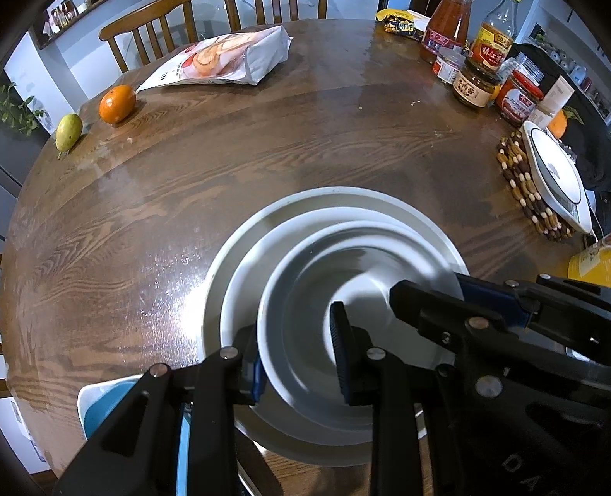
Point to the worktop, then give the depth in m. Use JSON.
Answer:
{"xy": [268, 159], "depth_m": 0.200}

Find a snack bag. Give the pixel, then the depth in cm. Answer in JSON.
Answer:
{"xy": [218, 58], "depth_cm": 19.6}

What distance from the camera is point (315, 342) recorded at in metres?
0.111

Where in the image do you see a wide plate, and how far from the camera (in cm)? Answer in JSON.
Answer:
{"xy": [245, 244], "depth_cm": 11.2}

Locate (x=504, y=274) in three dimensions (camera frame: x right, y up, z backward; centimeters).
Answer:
(18.8, -2.5, -16.5)

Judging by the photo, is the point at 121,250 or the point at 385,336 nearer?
the point at 385,336

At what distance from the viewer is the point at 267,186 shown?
0.190 metres

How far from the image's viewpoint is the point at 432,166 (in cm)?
20.1

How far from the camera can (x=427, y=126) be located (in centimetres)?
22.2

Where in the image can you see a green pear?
(69,132)

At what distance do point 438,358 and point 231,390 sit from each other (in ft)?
0.289

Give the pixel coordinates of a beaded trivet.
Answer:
(527,190)

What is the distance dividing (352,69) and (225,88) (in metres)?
0.177

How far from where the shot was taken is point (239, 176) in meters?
0.194

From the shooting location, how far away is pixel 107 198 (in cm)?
19.0

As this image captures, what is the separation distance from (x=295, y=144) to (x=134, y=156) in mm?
189

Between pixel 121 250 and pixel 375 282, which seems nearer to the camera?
pixel 375 282

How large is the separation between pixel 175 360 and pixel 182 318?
3.4cm

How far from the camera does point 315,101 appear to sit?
22.9cm

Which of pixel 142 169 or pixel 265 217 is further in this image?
pixel 142 169

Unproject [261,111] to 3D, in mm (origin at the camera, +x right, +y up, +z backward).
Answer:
(-48, 147, -223)

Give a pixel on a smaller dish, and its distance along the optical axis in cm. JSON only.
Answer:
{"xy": [260, 263], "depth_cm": 10.7}

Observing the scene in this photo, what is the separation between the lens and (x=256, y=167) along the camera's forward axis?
0.646 feet
